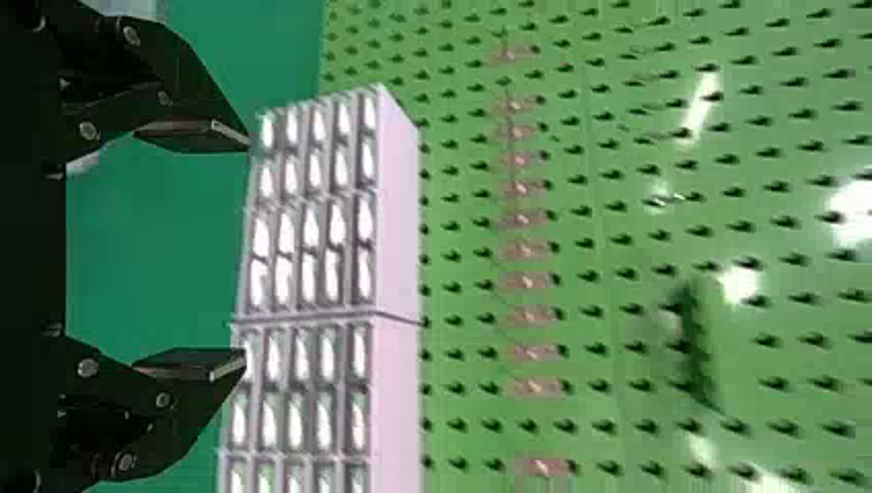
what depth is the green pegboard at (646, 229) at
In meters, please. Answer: ~0.623 m
